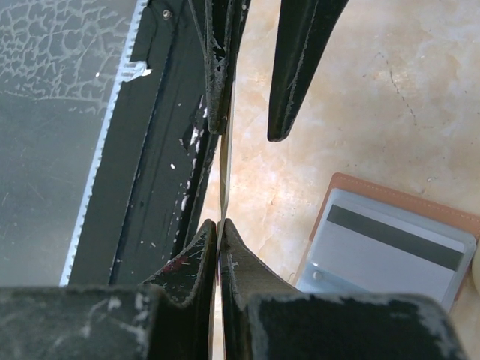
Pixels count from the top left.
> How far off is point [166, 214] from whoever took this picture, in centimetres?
The depth is 31.1cm.
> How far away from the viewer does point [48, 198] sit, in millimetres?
367mm or so.
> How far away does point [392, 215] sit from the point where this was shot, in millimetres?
Its depth is about 230mm.
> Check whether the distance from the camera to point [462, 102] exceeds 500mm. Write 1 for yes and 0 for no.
0
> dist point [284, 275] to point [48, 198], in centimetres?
Just about 28.5cm.
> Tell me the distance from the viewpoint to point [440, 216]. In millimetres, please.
227mm.
